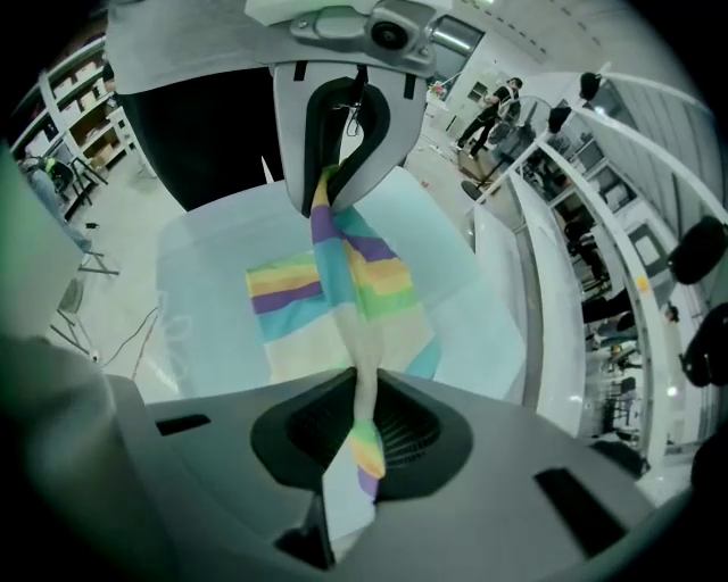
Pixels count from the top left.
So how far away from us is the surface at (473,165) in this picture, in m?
2.16 meters
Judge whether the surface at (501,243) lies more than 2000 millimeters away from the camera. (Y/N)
N
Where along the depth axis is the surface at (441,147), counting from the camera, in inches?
89 inches
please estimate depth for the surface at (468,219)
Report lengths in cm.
160 centimeters
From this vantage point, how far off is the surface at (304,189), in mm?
99 millimeters
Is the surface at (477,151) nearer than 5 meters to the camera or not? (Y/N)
Y
